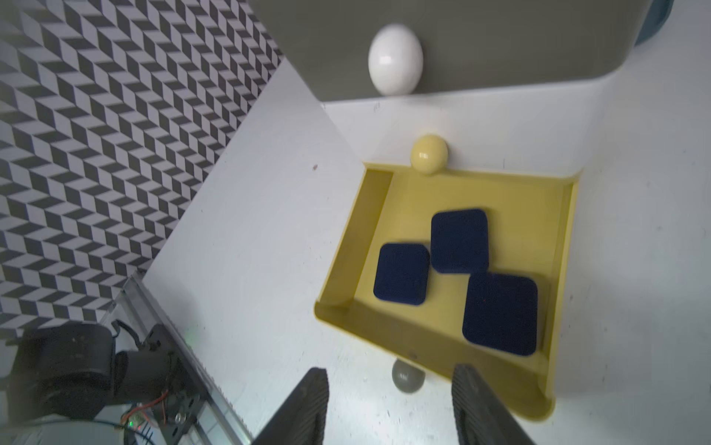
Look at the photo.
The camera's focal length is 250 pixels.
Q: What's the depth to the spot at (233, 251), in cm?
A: Around 42.1 centimetres
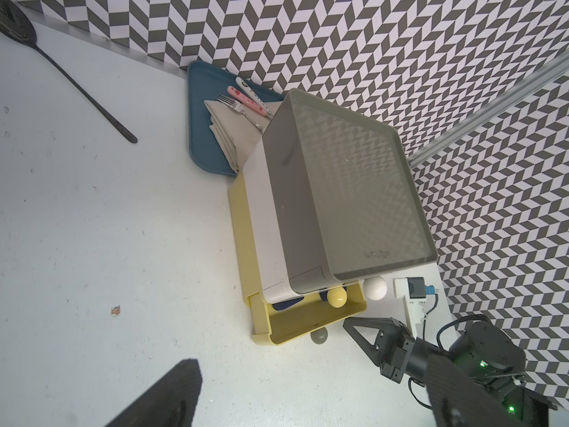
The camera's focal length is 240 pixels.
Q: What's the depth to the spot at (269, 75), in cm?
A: Around 51.7 centimetres
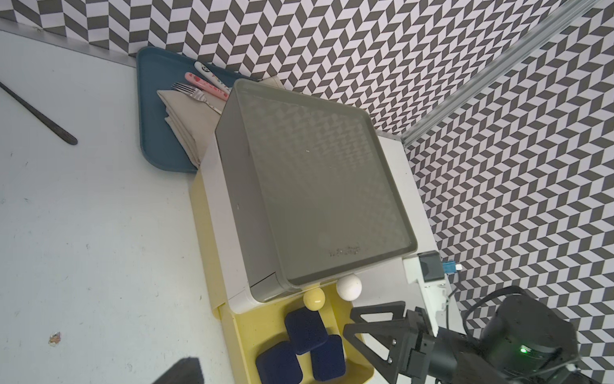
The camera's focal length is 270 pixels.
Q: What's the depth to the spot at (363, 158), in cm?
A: Around 35.6 centimetres
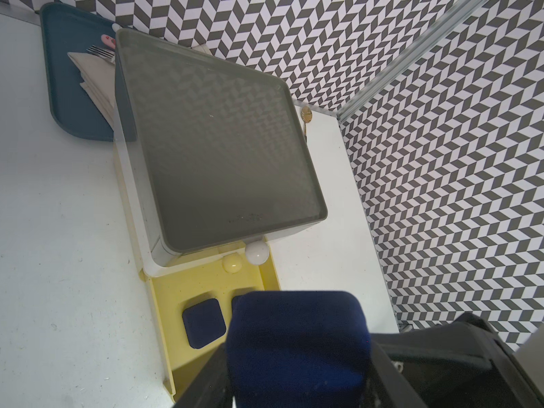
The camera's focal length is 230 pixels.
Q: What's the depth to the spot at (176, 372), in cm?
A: Around 33.5 centimetres
